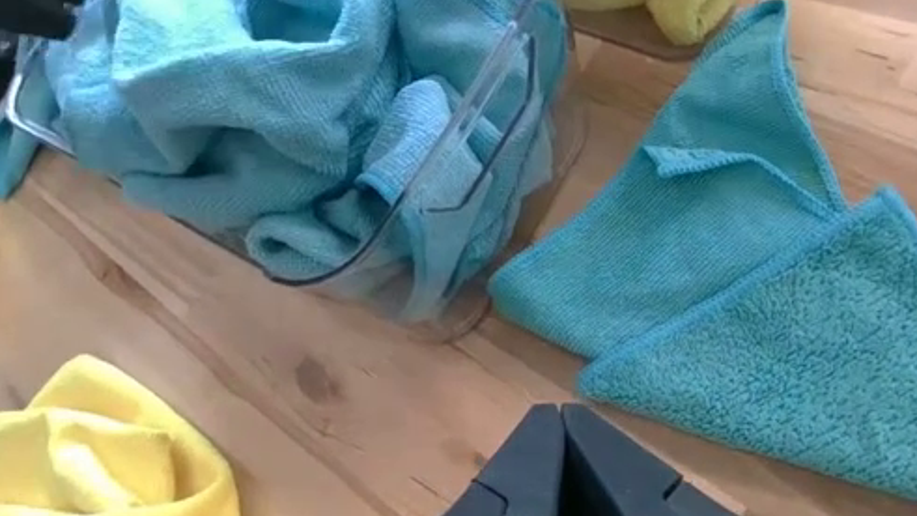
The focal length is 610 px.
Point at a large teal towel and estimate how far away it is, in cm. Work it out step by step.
Location: (772, 315)
Edge pixels: (637, 152), (913, 498)
Size in pixels = sqrt((913 - 637)**2 + (498 - 152)**2) = 443 px
True size ~ 17.1 cm
Distance = focal length * true size / size in pixels = 610 * 17.1 / 443 = 23.5 cm
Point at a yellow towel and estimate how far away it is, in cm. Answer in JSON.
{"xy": [99, 487], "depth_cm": 29.4}
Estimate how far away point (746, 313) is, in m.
0.241
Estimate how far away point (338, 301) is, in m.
0.327
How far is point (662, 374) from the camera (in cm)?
24.3
